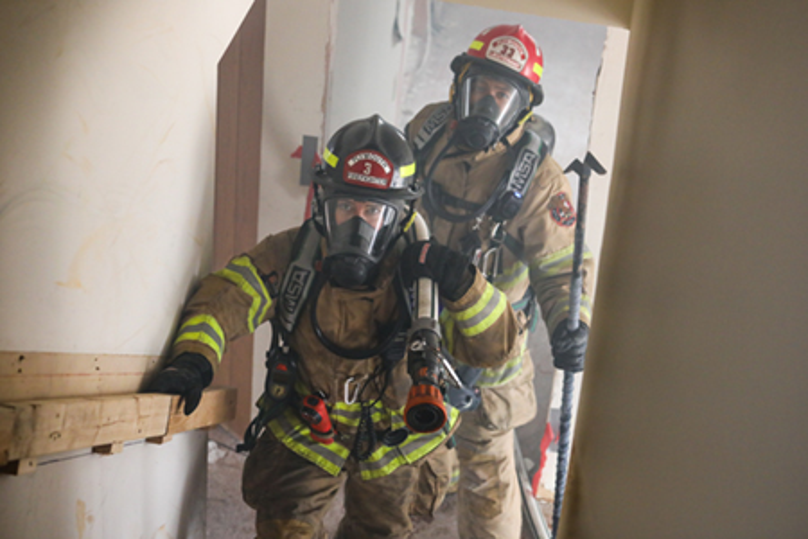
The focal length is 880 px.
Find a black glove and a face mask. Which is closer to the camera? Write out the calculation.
Black glove: at (437, 268), depth ≈ 190.7 cm
Face mask: at (487, 110), depth ≈ 239.2 cm
Comparison: 190.7 < 239.2
Closer: black glove
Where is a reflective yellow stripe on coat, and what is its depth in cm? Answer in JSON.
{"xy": [342, 453], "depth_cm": 206.9}
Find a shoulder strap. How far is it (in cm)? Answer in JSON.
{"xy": [298, 275], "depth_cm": 200.3}
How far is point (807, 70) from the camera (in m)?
0.846
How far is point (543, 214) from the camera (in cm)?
241.8
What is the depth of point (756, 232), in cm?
87.2
